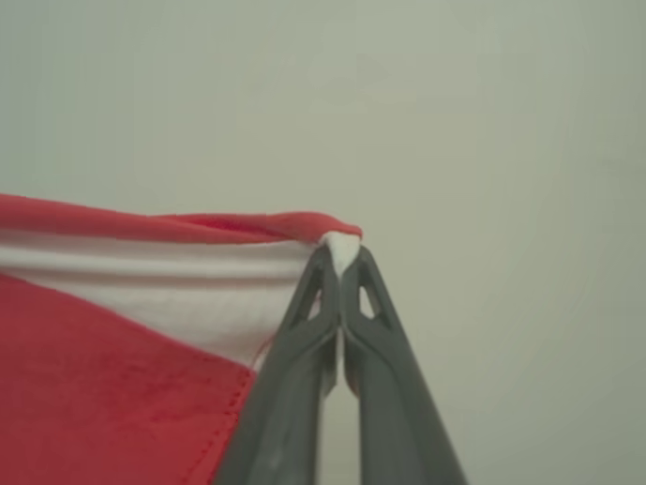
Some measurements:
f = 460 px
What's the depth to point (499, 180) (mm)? ~421 millimeters
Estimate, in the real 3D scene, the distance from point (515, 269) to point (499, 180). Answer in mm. ~87 millimeters
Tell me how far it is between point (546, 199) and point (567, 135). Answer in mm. ~64 millimeters
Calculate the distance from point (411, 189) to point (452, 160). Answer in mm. ~47 millimeters
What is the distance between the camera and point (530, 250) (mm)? ~420 millimeters
